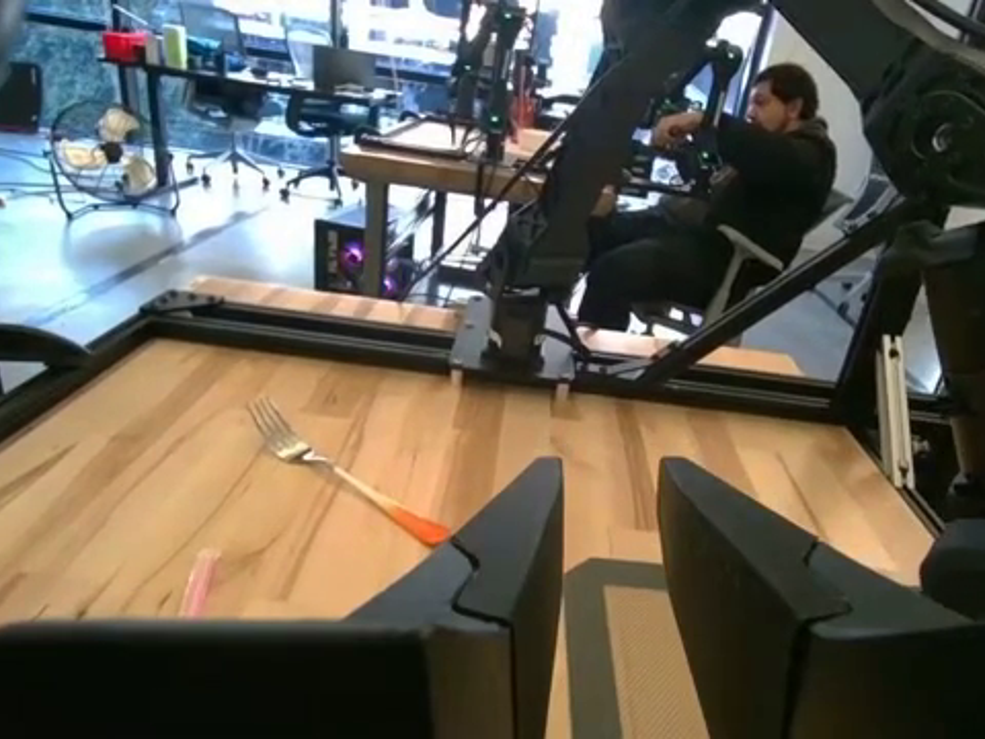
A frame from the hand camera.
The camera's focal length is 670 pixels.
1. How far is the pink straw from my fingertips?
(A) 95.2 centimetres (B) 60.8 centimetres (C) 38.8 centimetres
C
